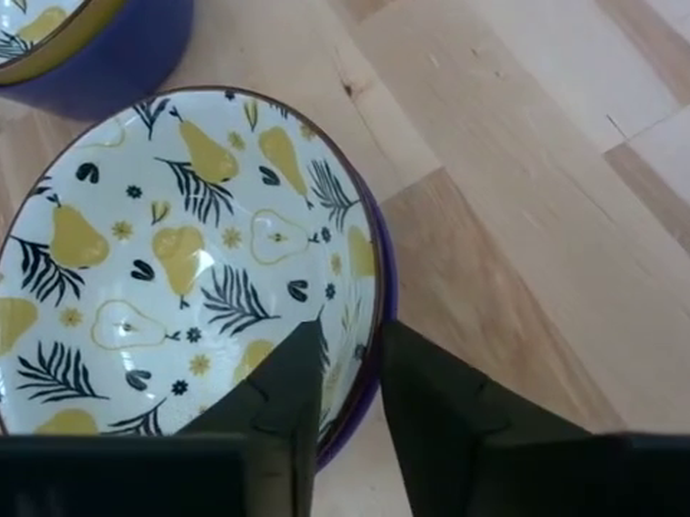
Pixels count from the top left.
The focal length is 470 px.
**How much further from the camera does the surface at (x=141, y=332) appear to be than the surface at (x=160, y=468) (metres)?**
0.129 meters

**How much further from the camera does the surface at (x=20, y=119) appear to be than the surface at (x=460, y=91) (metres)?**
0.053 meters

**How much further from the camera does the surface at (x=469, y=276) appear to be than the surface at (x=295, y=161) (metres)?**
0.027 meters

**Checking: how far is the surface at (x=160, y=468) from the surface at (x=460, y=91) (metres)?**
0.173 meters

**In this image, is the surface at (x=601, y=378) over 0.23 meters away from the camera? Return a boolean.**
false

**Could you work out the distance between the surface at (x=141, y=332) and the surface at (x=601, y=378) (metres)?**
0.152 meters

